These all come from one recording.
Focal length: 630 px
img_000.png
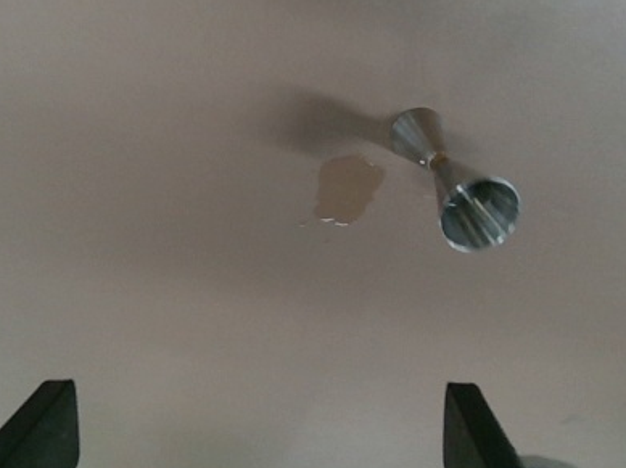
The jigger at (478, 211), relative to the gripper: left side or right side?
right

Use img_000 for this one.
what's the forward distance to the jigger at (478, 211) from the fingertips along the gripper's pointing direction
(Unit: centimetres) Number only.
20.3

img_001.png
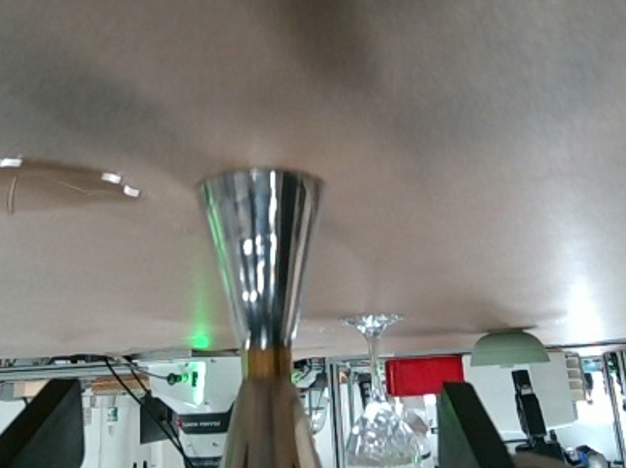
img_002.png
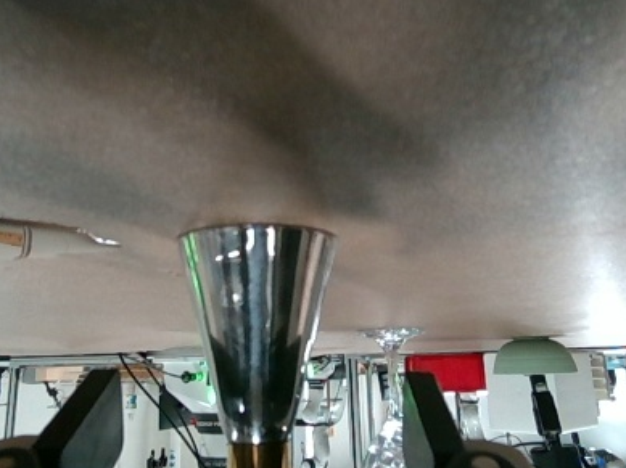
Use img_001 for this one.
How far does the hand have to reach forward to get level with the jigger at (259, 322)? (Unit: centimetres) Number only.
1.6

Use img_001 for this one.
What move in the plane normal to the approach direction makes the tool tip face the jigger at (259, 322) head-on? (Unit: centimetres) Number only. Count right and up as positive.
(-0.1, +2.1)

